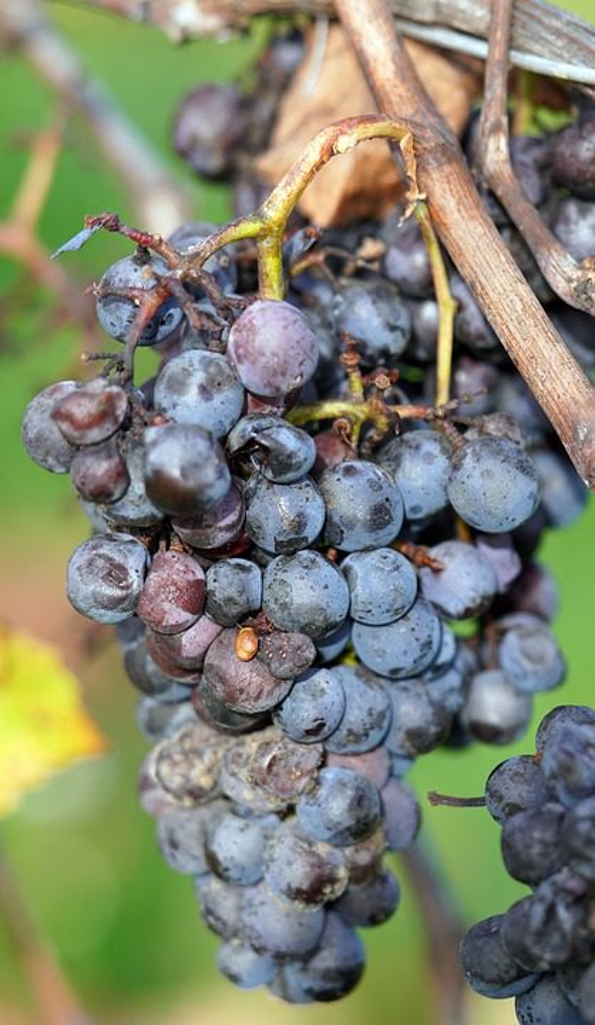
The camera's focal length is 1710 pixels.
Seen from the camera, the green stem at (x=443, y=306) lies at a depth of 28.2cm.
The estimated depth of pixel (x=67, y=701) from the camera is 35.4cm.
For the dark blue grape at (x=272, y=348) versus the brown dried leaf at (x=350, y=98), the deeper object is the brown dried leaf.
